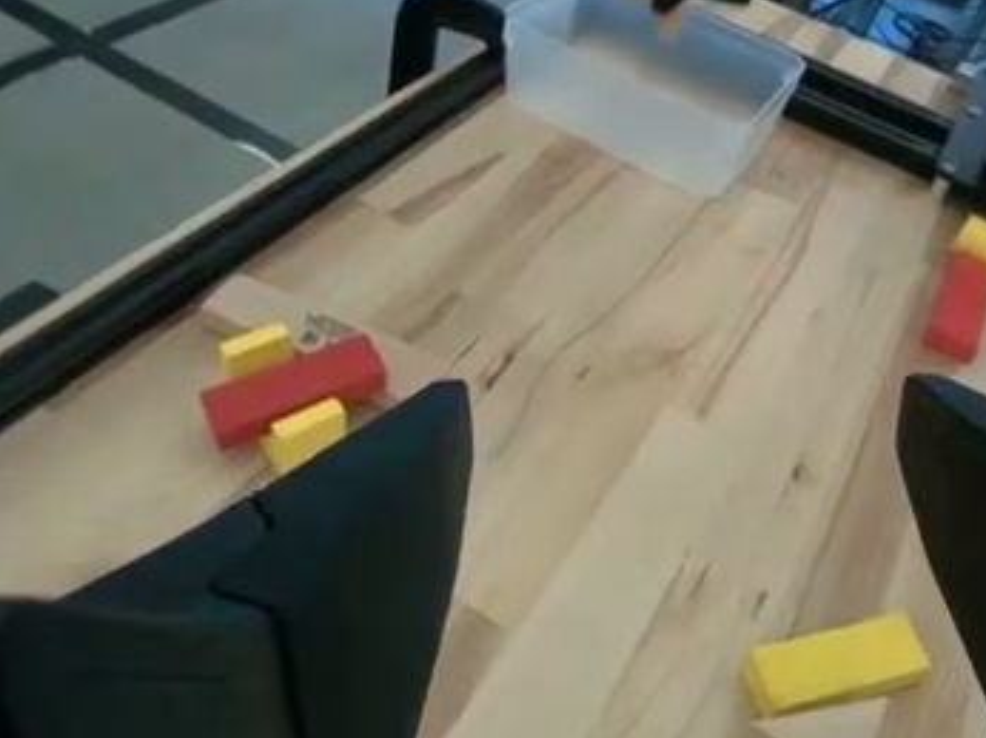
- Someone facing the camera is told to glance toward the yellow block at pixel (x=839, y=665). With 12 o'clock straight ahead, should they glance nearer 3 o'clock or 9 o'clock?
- 9 o'clock
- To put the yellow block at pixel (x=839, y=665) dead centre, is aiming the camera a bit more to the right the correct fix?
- yes
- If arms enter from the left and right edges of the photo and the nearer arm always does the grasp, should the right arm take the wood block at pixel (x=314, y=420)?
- no
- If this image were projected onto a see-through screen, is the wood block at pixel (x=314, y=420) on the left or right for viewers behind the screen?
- right
